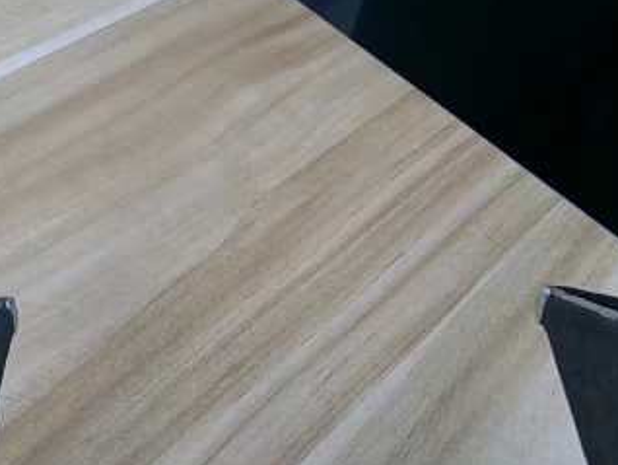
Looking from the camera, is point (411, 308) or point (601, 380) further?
point (411, 308)

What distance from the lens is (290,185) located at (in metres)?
0.222

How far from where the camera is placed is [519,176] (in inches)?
9.76

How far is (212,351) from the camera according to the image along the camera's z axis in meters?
0.183

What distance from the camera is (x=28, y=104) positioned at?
0.223m

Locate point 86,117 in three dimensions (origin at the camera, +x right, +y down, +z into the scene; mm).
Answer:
(-68, -35, 224)

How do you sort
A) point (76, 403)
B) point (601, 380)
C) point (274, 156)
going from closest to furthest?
point (601, 380)
point (76, 403)
point (274, 156)

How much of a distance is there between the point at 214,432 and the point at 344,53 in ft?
0.490

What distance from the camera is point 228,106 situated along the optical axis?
0.782 ft

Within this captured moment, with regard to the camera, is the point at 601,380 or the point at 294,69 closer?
the point at 601,380

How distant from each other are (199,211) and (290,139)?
41 mm

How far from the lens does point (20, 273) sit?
0.186 meters

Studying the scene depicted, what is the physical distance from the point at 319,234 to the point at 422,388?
0.167ft

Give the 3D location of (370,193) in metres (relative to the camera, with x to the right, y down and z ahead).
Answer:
(0.017, -0.011, 0.226)

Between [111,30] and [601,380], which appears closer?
[601,380]

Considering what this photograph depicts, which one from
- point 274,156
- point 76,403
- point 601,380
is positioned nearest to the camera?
point 601,380

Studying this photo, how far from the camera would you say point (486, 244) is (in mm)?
223

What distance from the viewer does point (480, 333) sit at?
20.3 cm

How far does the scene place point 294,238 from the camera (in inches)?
8.26

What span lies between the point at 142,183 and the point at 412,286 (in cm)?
8.0

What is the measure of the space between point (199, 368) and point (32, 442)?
0.042m

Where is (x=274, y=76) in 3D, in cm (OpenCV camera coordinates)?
(-1.2, -5.1, 25.2)
